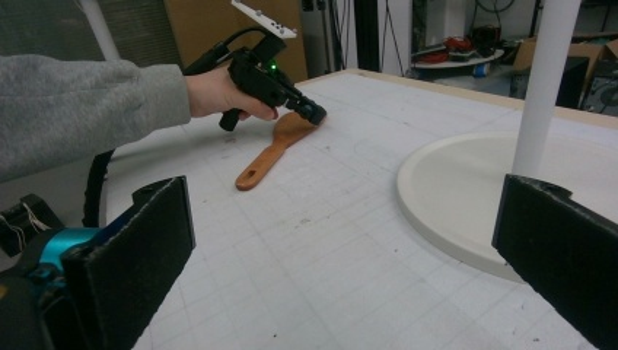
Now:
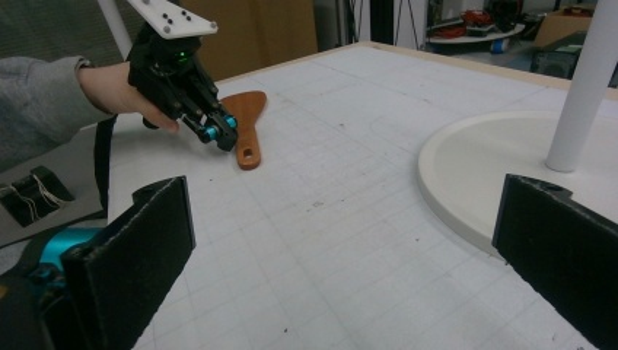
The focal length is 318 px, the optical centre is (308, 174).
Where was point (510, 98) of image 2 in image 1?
[483, 120]
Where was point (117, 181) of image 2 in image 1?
[112, 204]
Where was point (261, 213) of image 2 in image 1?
[252, 231]
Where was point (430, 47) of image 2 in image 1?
[416, 72]
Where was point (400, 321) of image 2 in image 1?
[379, 323]
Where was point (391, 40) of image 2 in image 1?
[377, 66]
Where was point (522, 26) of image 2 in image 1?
[501, 52]
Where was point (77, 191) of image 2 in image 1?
[67, 219]
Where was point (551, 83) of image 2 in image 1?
[519, 106]
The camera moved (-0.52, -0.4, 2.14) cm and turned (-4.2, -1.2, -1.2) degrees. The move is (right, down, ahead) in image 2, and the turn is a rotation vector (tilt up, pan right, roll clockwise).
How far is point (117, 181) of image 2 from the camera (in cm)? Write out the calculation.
In image 1: (112, 204)
Lens distortion: small
Corrected for the turn = (112, 204) rotated by (4.2, 1.2, 1.2) degrees = (121, 176)
Disparity in y = 176 - 181 = -5 px, too small to triangulate
Depth: about 33.9 cm
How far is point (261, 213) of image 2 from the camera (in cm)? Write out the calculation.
In image 1: (252, 231)
Lens distortion: small
Corrected for the turn = (252, 231) rotated by (4.2, 1.2, 1.2) degrees = (258, 206)
Disparity in y = 206 - 213 = -7 px, too small to triangulate
Depth: about 25.9 cm
